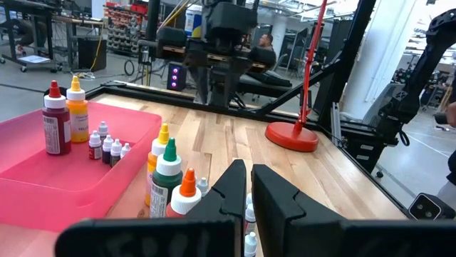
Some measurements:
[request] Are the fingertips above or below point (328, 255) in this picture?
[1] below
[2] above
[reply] [2]
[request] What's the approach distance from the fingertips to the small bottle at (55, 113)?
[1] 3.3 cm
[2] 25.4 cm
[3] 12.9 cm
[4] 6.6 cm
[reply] [2]
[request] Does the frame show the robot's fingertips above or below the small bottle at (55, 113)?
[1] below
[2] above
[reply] [1]
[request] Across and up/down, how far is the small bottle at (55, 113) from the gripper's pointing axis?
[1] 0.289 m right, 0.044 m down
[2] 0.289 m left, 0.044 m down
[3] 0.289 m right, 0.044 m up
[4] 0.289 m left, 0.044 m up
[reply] [2]
